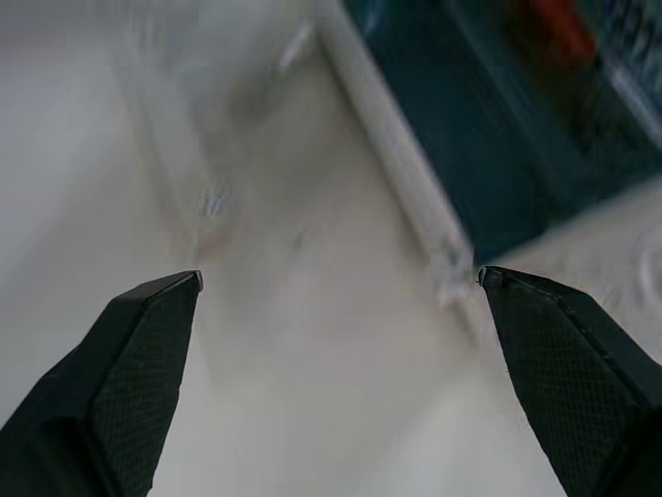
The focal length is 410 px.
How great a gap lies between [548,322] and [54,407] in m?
0.082

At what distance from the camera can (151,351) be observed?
72 millimetres

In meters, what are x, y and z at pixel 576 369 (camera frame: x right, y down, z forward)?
(0.042, 0.020, 0.068)

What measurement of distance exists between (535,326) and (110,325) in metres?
0.079

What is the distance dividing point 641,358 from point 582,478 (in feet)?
0.073

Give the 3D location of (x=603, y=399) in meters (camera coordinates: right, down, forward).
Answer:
(0.043, 0.023, 0.062)

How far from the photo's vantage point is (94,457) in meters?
0.058

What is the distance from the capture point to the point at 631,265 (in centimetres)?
15.9

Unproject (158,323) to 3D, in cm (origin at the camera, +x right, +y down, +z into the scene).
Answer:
(-3.1, 1.4, 7.7)

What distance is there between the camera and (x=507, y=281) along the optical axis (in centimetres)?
9.2

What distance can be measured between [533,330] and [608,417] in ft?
0.072

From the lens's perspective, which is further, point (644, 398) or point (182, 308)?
point (182, 308)

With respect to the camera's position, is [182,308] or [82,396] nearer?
[82,396]

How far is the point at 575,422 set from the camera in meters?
0.068

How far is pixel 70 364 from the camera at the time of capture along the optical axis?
0.062 m

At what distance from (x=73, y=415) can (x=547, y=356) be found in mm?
79

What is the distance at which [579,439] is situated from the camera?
6.7cm

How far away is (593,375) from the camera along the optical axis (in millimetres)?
64

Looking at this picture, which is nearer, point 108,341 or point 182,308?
point 108,341

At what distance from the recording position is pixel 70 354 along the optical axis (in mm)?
64
